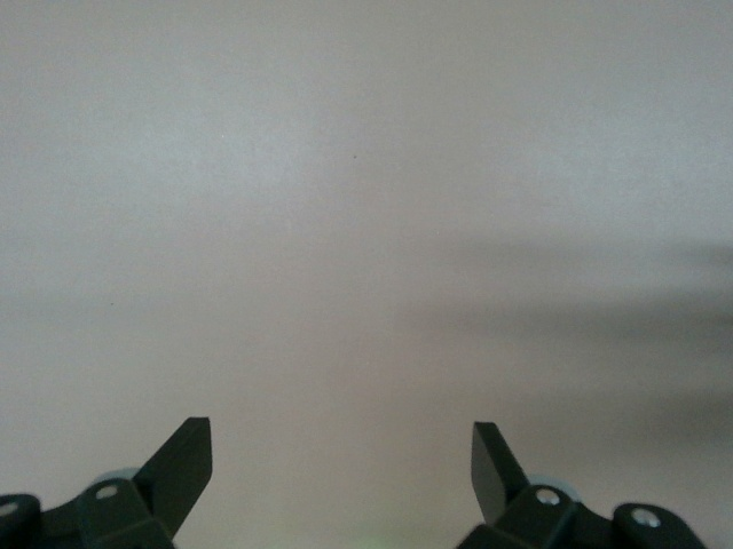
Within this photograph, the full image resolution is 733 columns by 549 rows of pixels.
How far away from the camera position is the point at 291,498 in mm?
634

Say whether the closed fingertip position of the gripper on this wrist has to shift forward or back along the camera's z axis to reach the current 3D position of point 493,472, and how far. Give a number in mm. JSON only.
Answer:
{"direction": "back", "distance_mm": 39}

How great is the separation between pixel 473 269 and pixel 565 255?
11.9cm

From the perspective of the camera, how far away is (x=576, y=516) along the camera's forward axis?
0.10 metres

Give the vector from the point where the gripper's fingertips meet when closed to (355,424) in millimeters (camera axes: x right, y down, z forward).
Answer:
(-10, 139, 449)

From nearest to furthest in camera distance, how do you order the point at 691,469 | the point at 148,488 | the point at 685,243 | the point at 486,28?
the point at 148,488, the point at 486,28, the point at 685,243, the point at 691,469

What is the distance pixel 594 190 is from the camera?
21.81 inches

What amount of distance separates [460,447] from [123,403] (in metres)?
0.47

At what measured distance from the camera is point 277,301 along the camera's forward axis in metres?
0.58

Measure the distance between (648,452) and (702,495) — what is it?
10.4 centimetres

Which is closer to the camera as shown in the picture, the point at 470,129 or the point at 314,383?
the point at 470,129

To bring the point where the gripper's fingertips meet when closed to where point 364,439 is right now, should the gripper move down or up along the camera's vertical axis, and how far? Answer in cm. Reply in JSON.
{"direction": "down", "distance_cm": 16.1}

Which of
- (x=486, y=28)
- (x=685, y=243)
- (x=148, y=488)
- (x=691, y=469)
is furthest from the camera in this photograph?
(x=691, y=469)

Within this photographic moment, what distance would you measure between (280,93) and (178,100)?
4.98 inches

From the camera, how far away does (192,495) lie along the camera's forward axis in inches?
5.40

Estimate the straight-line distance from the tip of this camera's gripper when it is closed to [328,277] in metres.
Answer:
0.42

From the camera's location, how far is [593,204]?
55.7 centimetres

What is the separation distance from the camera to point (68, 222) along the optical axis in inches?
22.44

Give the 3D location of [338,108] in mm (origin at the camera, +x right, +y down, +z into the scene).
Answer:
(-39, -210, 541)

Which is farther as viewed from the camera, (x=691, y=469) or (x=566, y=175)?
(x=691, y=469)

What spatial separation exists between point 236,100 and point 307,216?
0.543 feet

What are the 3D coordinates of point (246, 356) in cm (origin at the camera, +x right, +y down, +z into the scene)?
(-16.6, 10.4, 59.8)

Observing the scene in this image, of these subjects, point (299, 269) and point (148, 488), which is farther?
point (299, 269)

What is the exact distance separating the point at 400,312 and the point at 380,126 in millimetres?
237

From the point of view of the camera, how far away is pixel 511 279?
57.5 cm

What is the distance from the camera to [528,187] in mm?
555

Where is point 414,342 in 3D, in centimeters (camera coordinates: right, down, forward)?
(5.8, 8.4, 59.1)
